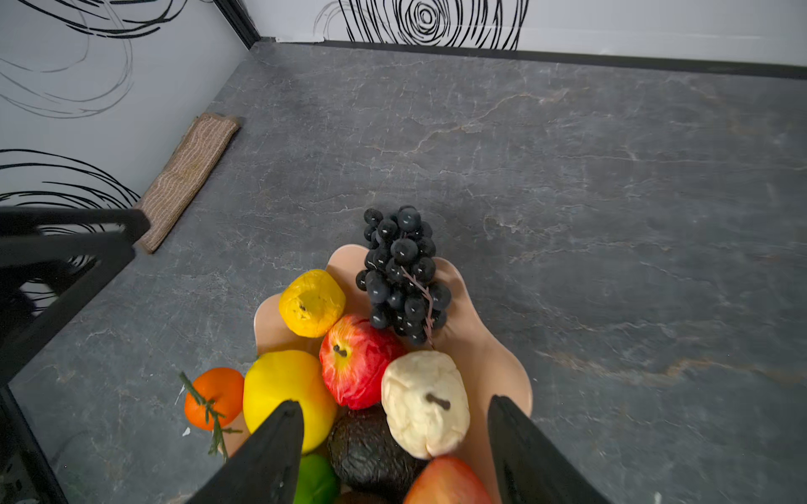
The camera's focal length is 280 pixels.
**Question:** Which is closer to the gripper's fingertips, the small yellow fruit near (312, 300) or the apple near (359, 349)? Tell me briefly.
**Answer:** The apple is the closer one.

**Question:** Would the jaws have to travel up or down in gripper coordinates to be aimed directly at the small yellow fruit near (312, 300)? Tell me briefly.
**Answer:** It's down.

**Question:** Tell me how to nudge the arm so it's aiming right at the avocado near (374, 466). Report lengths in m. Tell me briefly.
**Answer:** That's 0.012 metres to the left and 0.133 metres down.

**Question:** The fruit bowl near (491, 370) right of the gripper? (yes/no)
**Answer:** Yes

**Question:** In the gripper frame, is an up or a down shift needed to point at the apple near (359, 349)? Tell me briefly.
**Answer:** Go down.

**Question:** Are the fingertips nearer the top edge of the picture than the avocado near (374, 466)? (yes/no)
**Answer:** Yes.

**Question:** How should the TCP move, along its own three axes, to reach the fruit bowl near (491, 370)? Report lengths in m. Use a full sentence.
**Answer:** Go 0.075 metres to the right, 0.082 metres down and 0.088 metres forward.

